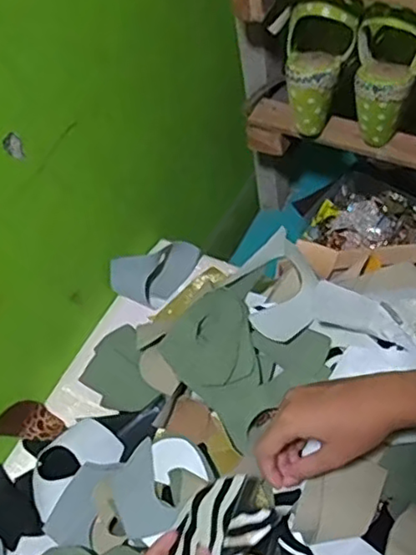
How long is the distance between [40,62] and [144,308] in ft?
1.007

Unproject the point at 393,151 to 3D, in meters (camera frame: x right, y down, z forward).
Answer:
(0.224, -0.150, 0.749)

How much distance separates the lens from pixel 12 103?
1.904 feet

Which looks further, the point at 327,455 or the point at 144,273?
the point at 144,273

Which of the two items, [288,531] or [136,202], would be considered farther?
[136,202]

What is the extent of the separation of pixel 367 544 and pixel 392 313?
21.4cm

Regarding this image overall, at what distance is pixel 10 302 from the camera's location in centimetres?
64.5

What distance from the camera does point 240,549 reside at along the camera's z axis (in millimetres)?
462

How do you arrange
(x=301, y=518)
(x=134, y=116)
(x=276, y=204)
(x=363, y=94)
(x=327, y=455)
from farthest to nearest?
(x=276, y=204) > (x=134, y=116) > (x=363, y=94) > (x=301, y=518) > (x=327, y=455)

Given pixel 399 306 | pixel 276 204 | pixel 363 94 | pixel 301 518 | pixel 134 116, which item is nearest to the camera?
pixel 301 518

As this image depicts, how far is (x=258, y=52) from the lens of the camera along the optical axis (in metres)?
0.844

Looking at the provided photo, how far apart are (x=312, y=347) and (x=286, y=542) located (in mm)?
186

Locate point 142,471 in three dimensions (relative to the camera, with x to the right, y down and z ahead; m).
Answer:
(-0.069, 0.204, 0.636)

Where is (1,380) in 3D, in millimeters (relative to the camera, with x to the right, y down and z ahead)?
(-218, 111, 671)

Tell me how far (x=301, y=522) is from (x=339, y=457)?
103mm

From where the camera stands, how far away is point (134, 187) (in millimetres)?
822

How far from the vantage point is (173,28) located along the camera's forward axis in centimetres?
80.0

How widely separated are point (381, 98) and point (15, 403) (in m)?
0.525

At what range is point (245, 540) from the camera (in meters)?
0.463

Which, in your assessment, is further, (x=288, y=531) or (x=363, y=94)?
(x=363, y=94)

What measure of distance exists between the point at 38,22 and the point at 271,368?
0.371 meters

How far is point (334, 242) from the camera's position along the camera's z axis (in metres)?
0.912

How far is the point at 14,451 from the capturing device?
699mm
